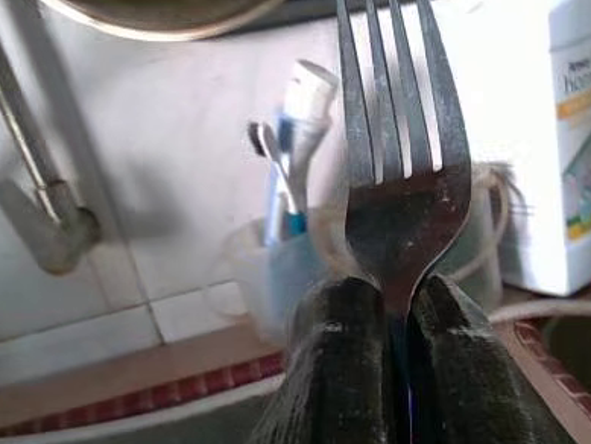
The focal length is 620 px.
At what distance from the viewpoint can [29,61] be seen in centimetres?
42.8

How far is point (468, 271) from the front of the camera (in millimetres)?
372

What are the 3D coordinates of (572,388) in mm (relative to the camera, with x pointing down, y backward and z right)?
(91, -317, 151)

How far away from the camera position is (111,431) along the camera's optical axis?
1.329 feet

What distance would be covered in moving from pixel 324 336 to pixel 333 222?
1.080 feet

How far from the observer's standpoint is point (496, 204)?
1.287 feet

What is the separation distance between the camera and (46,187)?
42.0cm

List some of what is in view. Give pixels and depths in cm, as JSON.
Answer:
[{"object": "fork", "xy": [403, 154], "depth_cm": 11.2}]

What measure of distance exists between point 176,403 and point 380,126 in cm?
34.3

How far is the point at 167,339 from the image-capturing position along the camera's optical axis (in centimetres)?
49.4

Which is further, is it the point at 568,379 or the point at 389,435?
the point at 568,379

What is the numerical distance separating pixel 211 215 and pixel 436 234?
1.243 ft

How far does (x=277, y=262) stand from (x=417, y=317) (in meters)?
0.329

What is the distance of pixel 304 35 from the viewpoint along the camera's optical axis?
0.441 metres

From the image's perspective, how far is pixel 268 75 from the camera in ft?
1.462

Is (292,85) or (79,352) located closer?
(292,85)

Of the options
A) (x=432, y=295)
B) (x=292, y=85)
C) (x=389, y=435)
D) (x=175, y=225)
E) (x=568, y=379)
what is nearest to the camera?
(x=389, y=435)

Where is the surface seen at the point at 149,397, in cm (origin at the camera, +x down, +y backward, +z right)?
(12.3, -42.4, -10.1)
